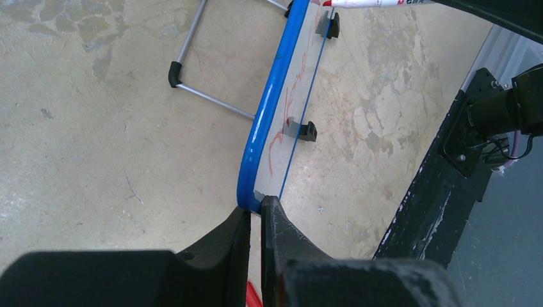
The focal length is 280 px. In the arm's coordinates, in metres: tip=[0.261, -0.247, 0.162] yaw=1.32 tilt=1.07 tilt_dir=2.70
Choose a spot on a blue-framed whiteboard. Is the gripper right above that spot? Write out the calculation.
Blue-framed whiteboard: at (255, 185)
Going straight down, the gripper lands at: (219, 205)
Error right in the picture ≈ -0.017 m (measured in the arm's xy plane; from this camera angle, the point appears right of the landing spot)
Error up in the picture ≈ 0.004 m
Picture right, in the arm's axes = (cos(yaw), sin(yaw)) = (cos(1.32), sin(1.32)) = (0.248, 0.969)
Picture up, in the arm's axes = (-sin(yaw), cos(yaw)) = (-0.969, 0.248)
Move = error right · picture right + error up · picture up = -0.017 · (0.248, 0.969) + 0.004 · (-0.969, 0.248) = (-0.008, -0.015) m
Target = tip + move = (0.261, -0.247) + (-0.008, -0.015) = (0.253, -0.262) m
Length of the move = √((-0.008)² + (-0.015)²) = 0.017 m
Lined up (within 0.02 m)? 0.017 < 0.02, so yes
